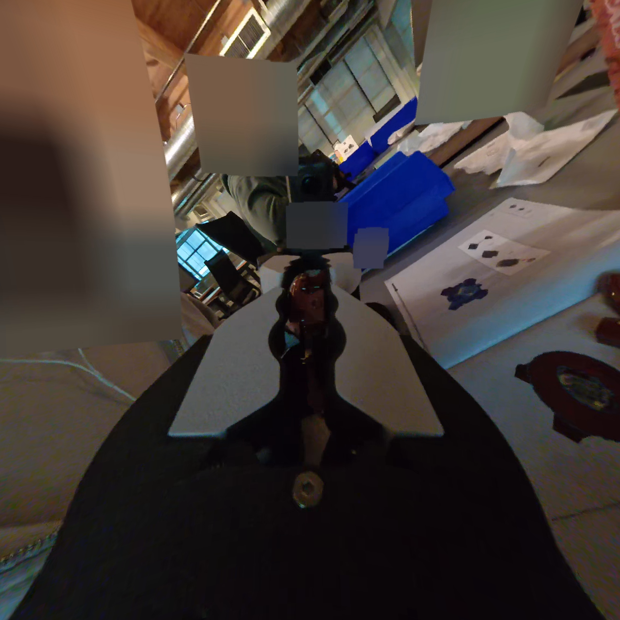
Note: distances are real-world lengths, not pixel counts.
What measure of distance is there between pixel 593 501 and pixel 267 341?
152 mm

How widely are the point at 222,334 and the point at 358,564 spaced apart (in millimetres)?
73

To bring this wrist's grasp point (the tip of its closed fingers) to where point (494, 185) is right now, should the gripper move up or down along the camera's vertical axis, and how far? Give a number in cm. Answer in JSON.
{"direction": "up", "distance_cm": 15.8}

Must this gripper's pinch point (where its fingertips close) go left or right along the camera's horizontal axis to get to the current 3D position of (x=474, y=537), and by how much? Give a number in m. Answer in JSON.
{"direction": "right", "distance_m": 0.029}

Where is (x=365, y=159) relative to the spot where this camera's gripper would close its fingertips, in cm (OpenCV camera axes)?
(30.4, -81.9, 128.9)

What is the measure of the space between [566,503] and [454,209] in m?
0.39

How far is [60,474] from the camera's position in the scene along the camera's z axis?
0.15m

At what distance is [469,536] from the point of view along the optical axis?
44mm

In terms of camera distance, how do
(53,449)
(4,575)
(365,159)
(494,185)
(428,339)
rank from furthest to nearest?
(365,159), (494,185), (428,339), (53,449), (4,575)

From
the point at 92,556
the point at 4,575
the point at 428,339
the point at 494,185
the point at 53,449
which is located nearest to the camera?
the point at 92,556

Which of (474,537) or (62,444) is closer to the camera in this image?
(474,537)

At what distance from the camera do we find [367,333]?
9.4 centimetres

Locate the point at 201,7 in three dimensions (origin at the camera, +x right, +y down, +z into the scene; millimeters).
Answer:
(-1300, -3622, 3112)

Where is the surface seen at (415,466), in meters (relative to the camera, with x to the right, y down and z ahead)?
(0.023, 0.034, 0.056)

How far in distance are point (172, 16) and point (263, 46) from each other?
1.11m

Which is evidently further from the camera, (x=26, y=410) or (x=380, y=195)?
(x=380, y=195)

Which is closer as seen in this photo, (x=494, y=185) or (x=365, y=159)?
(x=494, y=185)

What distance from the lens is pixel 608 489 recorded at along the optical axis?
0.11 m

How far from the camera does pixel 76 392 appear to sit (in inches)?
7.10

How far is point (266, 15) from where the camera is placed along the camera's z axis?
327.4cm

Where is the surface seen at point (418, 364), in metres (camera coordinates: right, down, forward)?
(0.034, 0.017, 0.082)

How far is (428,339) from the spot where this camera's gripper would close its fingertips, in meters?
0.14

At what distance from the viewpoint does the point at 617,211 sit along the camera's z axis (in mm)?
196

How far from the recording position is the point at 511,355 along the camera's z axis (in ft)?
0.58

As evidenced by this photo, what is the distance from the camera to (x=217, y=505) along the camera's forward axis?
0.05 m
